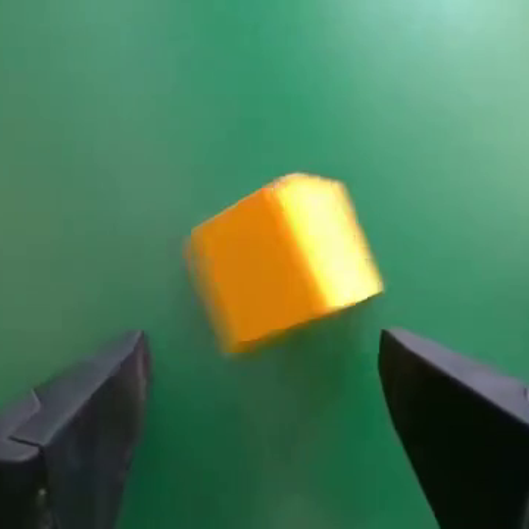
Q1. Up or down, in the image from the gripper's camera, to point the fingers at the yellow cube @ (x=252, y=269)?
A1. up

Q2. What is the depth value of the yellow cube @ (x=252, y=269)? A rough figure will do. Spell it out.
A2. eleven centimetres

